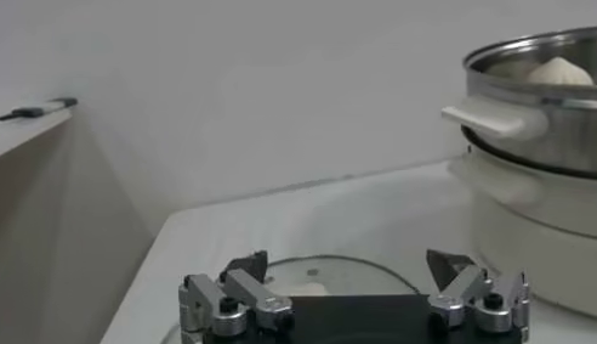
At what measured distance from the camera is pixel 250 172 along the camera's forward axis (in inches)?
27.76

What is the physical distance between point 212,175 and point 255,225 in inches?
5.61

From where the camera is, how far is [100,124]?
0.67 m

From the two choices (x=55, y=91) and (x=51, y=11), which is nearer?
(x=51, y=11)

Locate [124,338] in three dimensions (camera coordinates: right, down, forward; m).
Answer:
(-0.188, 0.179, 0.447)

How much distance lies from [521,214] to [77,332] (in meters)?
0.84

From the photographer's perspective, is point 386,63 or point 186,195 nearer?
point 386,63

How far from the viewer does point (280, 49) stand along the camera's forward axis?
0.63 m

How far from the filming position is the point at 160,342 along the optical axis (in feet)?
1.42

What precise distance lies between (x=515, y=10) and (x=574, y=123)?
1.364 feet

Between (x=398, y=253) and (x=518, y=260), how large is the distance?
0.15 meters

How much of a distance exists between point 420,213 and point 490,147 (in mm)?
215

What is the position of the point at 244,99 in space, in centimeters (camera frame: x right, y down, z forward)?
(-8.7, -11.9, 65.5)

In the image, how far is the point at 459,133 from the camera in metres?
0.68

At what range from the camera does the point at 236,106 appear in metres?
0.66

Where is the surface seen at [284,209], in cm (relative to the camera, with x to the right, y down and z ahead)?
(-2.1, 6.0, 64.9)

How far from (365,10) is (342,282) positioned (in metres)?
0.41

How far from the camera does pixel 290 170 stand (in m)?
0.70

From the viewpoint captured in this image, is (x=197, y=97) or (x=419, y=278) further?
(x=197, y=97)

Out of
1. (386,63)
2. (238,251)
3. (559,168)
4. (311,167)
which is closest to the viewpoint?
(559,168)

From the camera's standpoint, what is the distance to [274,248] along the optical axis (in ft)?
1.81

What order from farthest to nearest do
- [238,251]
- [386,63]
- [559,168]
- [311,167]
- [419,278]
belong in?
[311,167]
[386,63]
[238,251]
[419,278]
[559,168]

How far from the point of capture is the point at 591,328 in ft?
1.11
